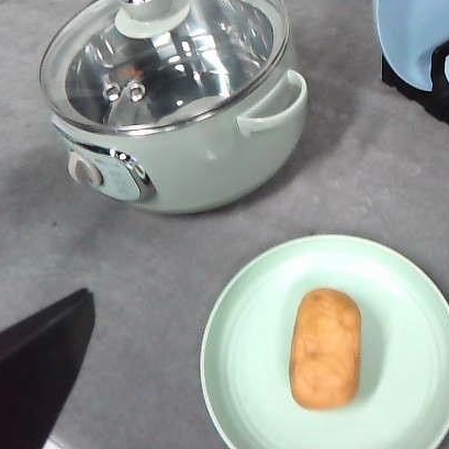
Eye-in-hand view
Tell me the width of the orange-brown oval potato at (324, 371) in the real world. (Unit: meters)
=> Approximately 0.05 meters.
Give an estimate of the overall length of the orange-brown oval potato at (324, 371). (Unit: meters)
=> About 0.08 meters, I think.
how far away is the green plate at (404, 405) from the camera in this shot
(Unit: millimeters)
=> Roughly 368 millimeters.
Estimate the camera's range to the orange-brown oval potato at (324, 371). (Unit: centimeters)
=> Maybe 34 centimeters.
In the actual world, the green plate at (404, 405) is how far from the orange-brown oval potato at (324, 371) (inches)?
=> Somewhere around 3 inches.
